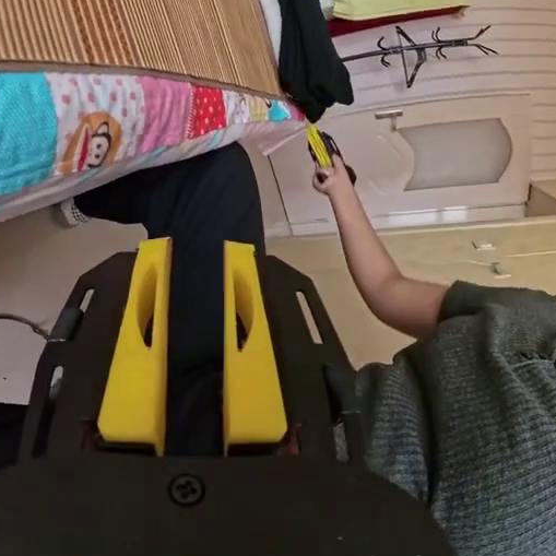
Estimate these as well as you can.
Estimate depth: point (139, 75).

About 0.37 m

Depth-wise, how much farther is point (407, 28) than point (15, 291)?

About 1.37 m

Is it the case that point (151, 135) lies farther from the camera than point (423, 85)?

No

